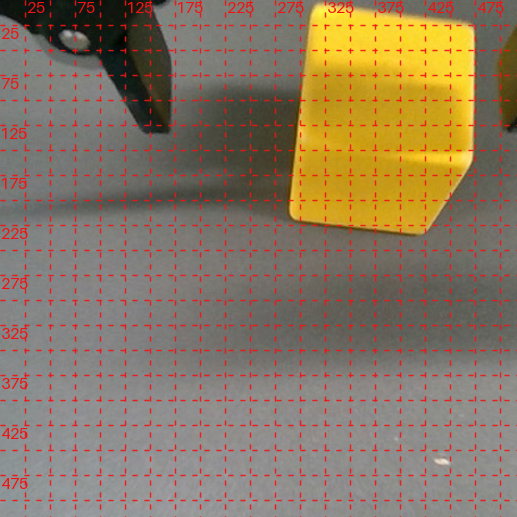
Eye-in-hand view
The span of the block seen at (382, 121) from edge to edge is 1.9 inches.
